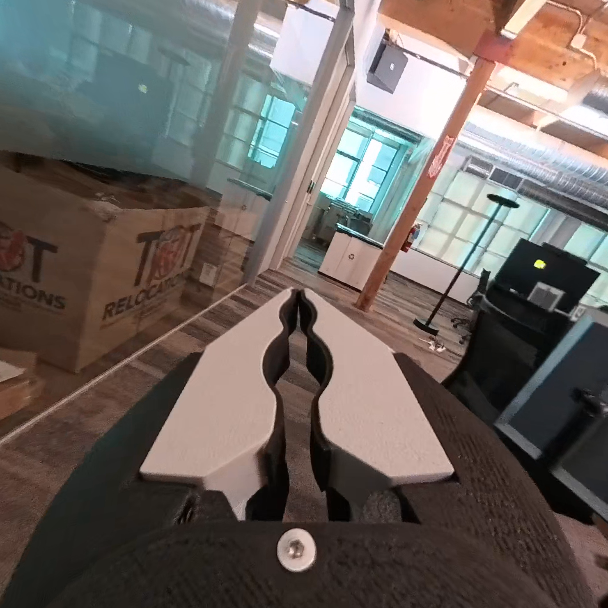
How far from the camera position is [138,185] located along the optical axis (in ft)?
5.342

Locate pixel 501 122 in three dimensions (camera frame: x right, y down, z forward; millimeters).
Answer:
(2901, -2649, 5080)

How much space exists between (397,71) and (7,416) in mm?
5590

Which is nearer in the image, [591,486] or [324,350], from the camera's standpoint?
[324,350]

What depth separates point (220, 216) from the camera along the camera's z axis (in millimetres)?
2296

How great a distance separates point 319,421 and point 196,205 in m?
2.054

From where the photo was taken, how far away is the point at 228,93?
1.773m

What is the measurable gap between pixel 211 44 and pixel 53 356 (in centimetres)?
151.9

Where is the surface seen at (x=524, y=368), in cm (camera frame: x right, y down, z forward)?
(67.6, 20.2, 102.1)

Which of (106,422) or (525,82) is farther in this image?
(525,82)

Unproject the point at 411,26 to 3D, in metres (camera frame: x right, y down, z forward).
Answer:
(1.083, -2.807, 3.535)

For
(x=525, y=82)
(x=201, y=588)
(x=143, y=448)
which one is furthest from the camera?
(x=525, y=82)

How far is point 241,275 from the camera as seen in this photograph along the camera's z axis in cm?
325.5

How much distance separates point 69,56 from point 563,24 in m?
4.407

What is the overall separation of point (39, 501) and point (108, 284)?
32.31 inches

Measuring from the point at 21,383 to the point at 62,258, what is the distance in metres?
0.490

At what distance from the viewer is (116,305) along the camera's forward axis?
1.551m

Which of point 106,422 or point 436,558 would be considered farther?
point 106,422

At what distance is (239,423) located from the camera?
0.242 feet

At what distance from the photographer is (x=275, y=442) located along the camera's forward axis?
70 mm

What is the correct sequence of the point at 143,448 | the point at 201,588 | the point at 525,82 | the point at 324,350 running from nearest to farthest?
the point at 201,588, the point at 143,448, the point at 324,350, the point at 525,82

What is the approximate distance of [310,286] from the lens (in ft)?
14.637

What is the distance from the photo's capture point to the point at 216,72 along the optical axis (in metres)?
1.595
